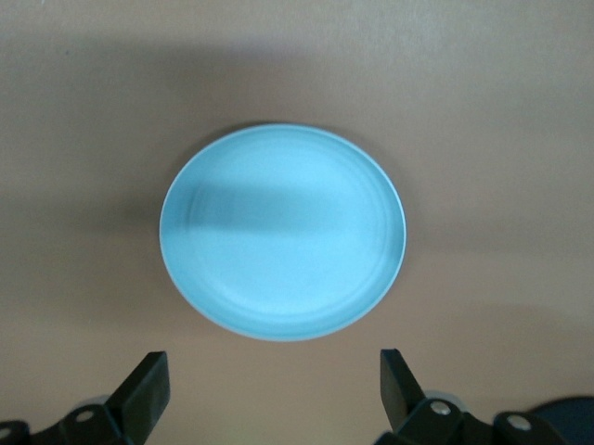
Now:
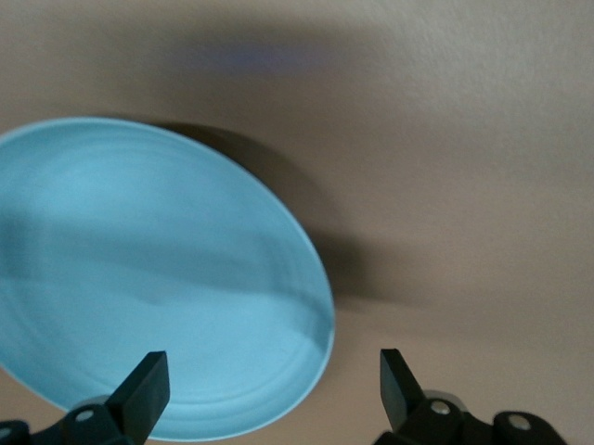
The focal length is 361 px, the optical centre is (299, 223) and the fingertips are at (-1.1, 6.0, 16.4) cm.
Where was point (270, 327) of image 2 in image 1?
[357, 252]
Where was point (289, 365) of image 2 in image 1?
[370, 277]
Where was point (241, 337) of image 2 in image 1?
[337, 263]
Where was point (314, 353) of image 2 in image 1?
[389, 264]
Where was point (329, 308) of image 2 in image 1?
[402, 230]
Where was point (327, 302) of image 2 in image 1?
[399, 227]
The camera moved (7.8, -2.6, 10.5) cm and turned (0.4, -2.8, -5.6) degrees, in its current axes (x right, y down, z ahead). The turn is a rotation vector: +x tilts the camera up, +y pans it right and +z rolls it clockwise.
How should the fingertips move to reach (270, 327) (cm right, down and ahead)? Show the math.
Match in image 1: (357, 252)
Lens distortion: small
Corrected for the turn = (357, 252) rotated by (-0.4, 2.8, 5.6) degrees = (372, 261)
Shift in x = 372 − 270 = 102 px
Pixels from centre = 372 − 299 = 73 px
Depth = (focal length × move right − pixels from centre × move ahead) / shift = (361 × 7.8 − 73 × 10.5) / 102 = (2815.8 − 766.5) / 102 = 2049.3 / 102 = 20.1 cm
Right of the camera = (x − centre x) × depth / focal length = (270 − 299) × 20.1 / 361 = -1.6 cm
Down from the camera = (y − centre y) × depth / focal length = (327 − 223) × 20.1 / 361 = 5.8 cm
From the fingertips = (right, down, depth) − fingertips = (-1.6, 5.8, 20.1) − (-1.1, 6.0, 16.4) = (-0.5, -0.2, 3.7) cm
Between the fingers? no
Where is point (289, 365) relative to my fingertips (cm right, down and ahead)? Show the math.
Match in image 1: (370, 277)
Lens distortion: small
Corrected for the turn = (370, 277) rotated by (-0.4, 2.8, 5.6) degrees = (383, 288)
Shift in x = 383 − 289 = 94 px
Pixels from centre = 383 − 299 = 84 px
Depth = (focal length × move right − pixels from centre × move ahead) / shift = (361 × 7.8 − 84 × 10.5) / 94 = (2815.8 − 882) / 94 = 1933.8 / 94 = 20.6 cm
Right of the camera = (x − centre x) × depth / focal length = (289 − 299) × 20.6 / 361 = -0.6 cm
Down from the camera = (y − centre y) × depth / focal length = (365 − 223) × 20.6 / 361 = 8.1 cm
From the fingertips = (right, down, depth) − fingertips = (-0.6, 8.1, 20.6) − (-1.1, 6.0, 16.4) = (0.5, 2.1, 4.2) cm
Between the fingers? no
